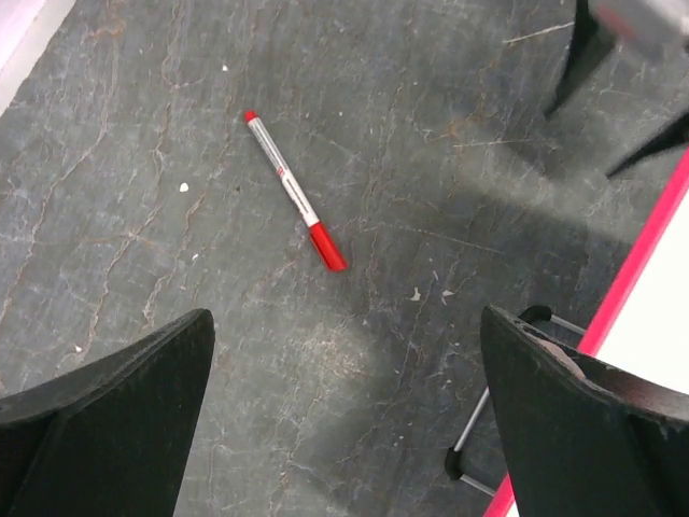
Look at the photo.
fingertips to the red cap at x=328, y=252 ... 216mm
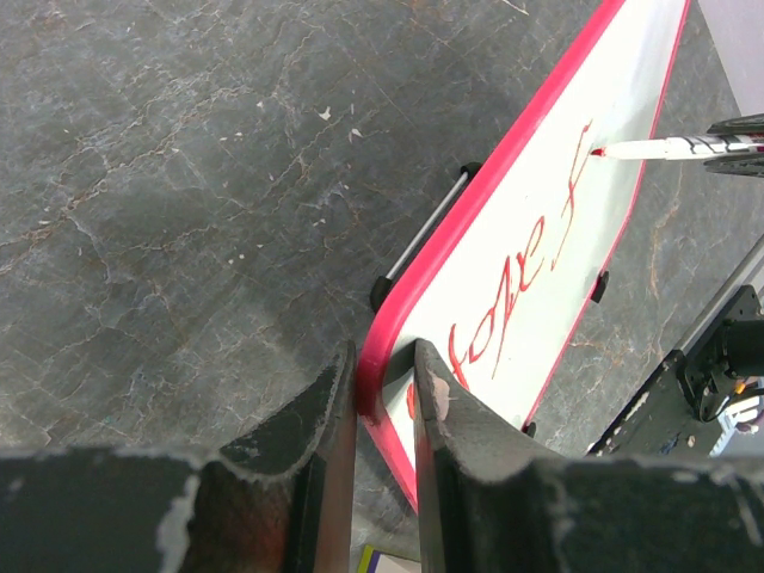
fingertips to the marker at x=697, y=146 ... 181mm
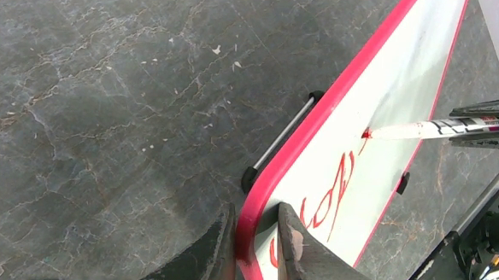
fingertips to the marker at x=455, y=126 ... 131mm
